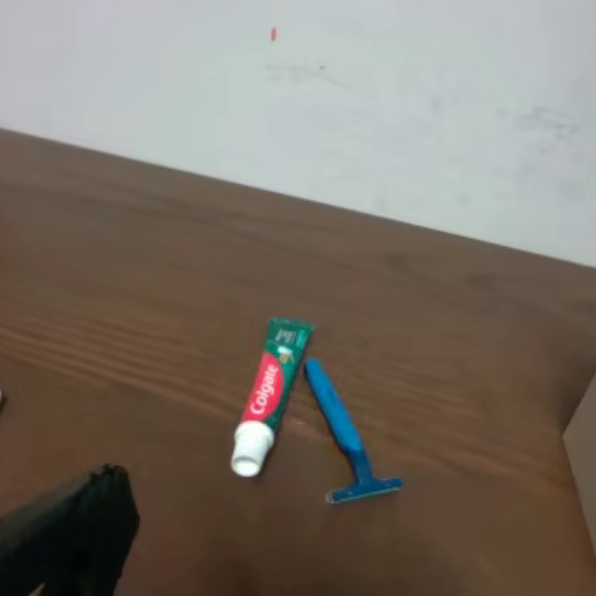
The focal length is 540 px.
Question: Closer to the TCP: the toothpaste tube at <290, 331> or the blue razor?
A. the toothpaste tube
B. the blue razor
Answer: B. the blue razor

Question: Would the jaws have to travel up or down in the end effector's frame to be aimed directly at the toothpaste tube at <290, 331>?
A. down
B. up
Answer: A. down

